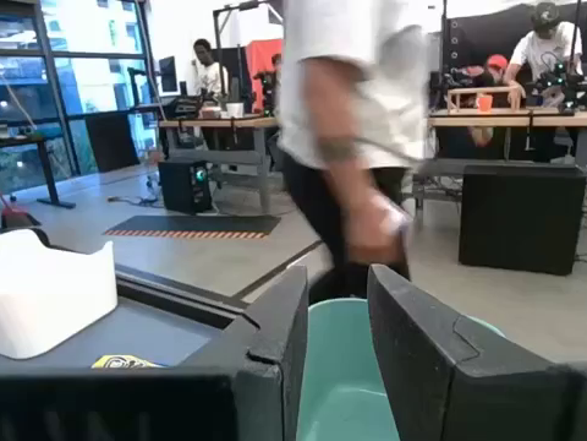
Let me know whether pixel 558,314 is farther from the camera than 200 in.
nope
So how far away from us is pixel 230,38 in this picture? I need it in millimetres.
about 3806 mm
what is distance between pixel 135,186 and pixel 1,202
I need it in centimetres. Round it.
about 110 cm
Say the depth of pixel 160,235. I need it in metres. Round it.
about 2.73 m
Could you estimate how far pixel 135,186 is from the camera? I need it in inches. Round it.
about 153 in
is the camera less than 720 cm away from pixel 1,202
yep
